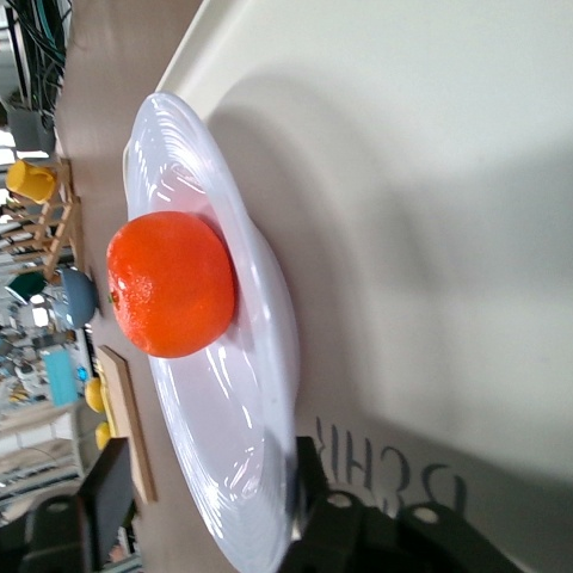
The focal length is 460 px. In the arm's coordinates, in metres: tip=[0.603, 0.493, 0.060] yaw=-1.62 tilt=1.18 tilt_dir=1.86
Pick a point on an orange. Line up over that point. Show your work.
Orange: at (172, 285)
Spot straight below the gripper: (334, 415)
Offset right in the image ~ -0.070 m
Offset up in the image ~ 0.036 m
Image right, in the arm's axes = (cos(yaw), sin(yaw)) = (cos(-1.62), sin(-1.62)) = (-0.049, -0.999)
Image up, in the arm's axes = (-sin(yaw), cos(yaw)) = (0.999, -0.049)
Move = offset right * image right + offset up * image up = -0.070 * (-0.049, -0.999) + 0.036 * (0.999, -0.049) = (0.039, 0.068) m
New position = tip + move = (0.603, 0.493) + (0.039, 0.068) = (0.642, 0.561) m
Length of the move = sqrt(0.039**2 + 0.068**2) = 0.078 m
Lined up to begin with (within 0.02 m)? 0.078 >= 0.02, so no
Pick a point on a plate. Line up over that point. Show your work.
Plate: at (215, 418)
Spot straight below the gripper: (334, 415)
Offset right in the image ~ -0.090 m
Offset up in the image ~ -0.065 m
Image right, in the arm's axes = (cos(yaw), sin(yaw)) = (cos(-1.62), sin(-1.62)) = (-0.049, -0.999)
Image up, in the arm's axes = (-sin(yaw), cos(yaw)) = (0.999, -0.049)
Move = offset right * image right + offset up * image up = -0.090 * (-0.049, -0.999) + (-0.065) * (0.999, -0.049) = (-0.061, 0.093) m
New position = tip + move = (0.603, 0.493) + (-0.061, 0.093) = (0.542, 0.586) m
Length of the move = sqrt((-0.061)**2 + 0.093**2) = 0.111 m
Lined up to begin with (within 0.02 m)? 0.111 >= 0.02, so no
